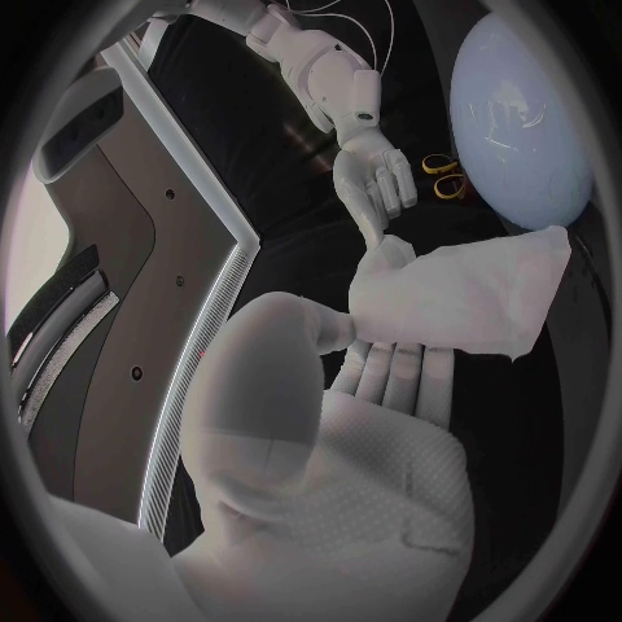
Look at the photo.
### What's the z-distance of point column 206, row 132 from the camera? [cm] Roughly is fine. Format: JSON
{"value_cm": 98}

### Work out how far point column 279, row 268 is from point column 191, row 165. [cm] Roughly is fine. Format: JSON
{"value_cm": 105}

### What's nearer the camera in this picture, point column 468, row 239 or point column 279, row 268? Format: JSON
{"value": "point column 468, row 239"}

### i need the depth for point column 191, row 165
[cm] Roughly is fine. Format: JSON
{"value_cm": 105}

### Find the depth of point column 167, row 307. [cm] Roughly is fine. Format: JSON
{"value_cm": 94}

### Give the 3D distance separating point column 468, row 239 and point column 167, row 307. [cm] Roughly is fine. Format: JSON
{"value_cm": 169}

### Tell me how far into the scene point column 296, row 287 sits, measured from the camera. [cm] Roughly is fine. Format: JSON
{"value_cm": 106}

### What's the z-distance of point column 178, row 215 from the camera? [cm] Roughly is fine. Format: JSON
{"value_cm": 100}

